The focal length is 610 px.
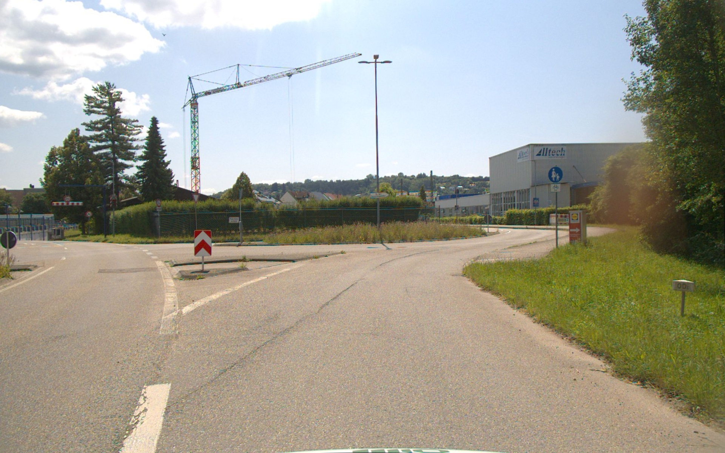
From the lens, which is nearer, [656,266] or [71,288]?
[71,288]

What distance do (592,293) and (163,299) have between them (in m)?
8.29

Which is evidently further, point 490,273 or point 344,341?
point 490,273

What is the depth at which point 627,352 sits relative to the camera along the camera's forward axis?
21.2 ft

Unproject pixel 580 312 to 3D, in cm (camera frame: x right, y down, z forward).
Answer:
(314, 127, 904)

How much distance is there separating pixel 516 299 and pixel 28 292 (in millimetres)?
11223

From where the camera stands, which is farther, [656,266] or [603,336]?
[656,266]

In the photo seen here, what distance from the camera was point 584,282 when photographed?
42.2ft

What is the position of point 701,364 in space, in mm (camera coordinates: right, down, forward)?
(3287, 1329, 6015)

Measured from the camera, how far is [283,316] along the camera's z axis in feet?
33.2

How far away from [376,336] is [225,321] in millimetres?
2692

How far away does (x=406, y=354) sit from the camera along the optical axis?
726cm

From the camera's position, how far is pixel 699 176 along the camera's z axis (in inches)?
574

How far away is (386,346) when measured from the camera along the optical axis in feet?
24.7

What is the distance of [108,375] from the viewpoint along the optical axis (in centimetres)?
613

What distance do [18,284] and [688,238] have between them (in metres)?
22.9

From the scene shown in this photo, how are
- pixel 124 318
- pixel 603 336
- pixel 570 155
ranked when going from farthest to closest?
pixel 570 155, pixel 124 318, pixel 603 336

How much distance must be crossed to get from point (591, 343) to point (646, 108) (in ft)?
29.5

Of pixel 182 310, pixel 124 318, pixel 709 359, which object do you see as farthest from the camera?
pixel 182 310

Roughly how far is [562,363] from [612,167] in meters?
44.9

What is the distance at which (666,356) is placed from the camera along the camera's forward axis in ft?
20.5

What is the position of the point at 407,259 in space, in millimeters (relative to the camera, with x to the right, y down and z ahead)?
(1515, 1358, 23902)

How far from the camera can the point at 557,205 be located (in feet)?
224
